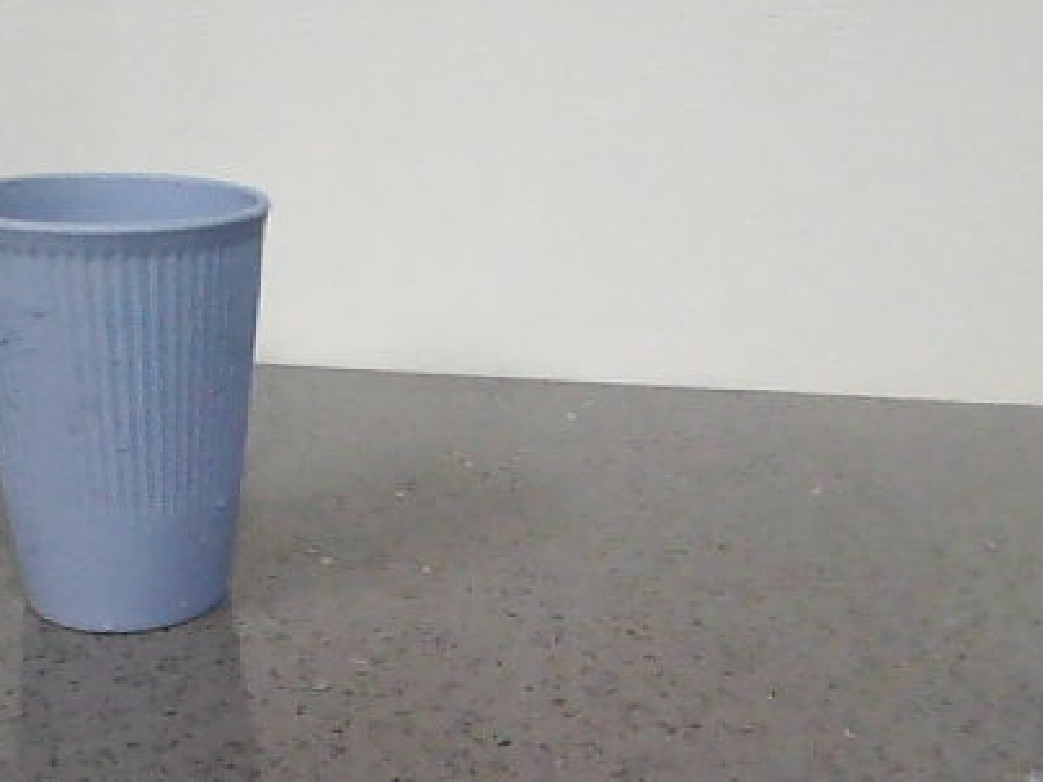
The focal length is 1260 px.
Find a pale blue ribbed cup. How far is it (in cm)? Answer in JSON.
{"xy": [101, 290], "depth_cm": 27.7}
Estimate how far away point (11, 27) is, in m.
0.527
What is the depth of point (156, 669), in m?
0.316
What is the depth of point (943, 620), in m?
0.354
